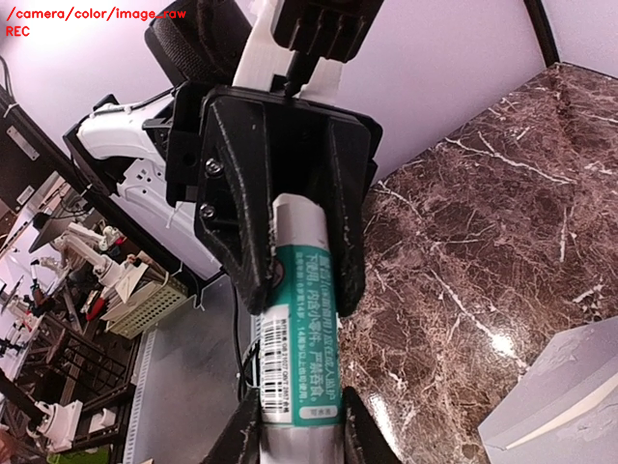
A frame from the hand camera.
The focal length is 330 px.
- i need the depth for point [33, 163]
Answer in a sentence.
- Relative to the camera, point [33, 163] sits at a depth of 613 millimetres.
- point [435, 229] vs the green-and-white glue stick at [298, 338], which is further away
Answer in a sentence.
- Looking at point [435, 229] and the green-and-white glue stick at [298, 338], the one further back is point [435, 229].
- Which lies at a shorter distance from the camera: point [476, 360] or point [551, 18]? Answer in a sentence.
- Of the two, point [476, 360] and point [551, 18], the one nearest the camera is point [476, 360].
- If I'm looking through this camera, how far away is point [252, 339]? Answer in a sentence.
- Point [252, 339] is at a depth of 539 millimetres.
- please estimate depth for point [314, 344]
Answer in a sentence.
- Point [314, 344] is at a depth of 84 millimetres.
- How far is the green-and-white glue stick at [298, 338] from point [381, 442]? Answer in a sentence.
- In the real scene, the green-and-white glue stick at [298, 338] and point [381, 442] are separated by 34 millimetres, point to point.
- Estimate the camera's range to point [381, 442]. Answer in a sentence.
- Relative to the camera, point [381, 442] sits at a depth of 65 millimetres.
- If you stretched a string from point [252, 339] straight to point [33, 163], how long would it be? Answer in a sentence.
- In the real scene, point [252, 339] and point [33, 163] are separated by 670 millimetres, point to point.
